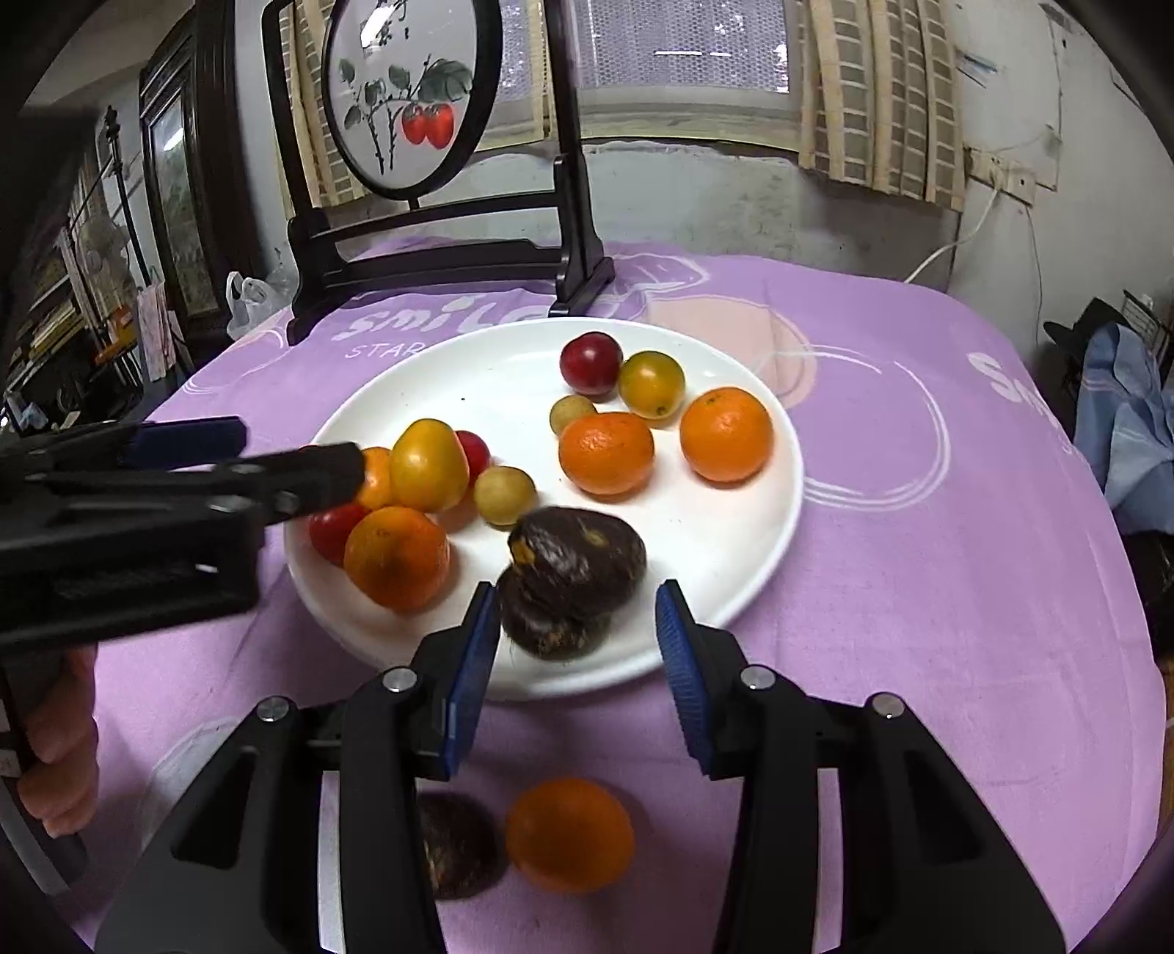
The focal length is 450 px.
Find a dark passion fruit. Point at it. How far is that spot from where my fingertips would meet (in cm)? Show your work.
Where the fingertips would meet: pixel (586, 604), depth ~ 12.9 cm
Dark passion fruit: pixel (577, 562), depth ~ 13.3 cm
Ahead = object depth - fingertip depth = 13.3 - 12.9 = 0.4 cm
Right of the fingertips ~ -0.3 cm
Down from the fingertips ~ -1.2 cm
Total distance = sqrt(ahead**2 + right**2 + down**2) = sqrt(0.4**2 + (-0.3)**2 + (-1.2)**2) = 1.3 cm
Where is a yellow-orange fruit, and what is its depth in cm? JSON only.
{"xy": [428, 464], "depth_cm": 18.0}
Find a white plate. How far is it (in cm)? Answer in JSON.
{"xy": [756, 529], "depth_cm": 17.7}
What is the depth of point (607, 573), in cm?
13.5
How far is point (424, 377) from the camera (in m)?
0.286
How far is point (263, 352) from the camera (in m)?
0.419
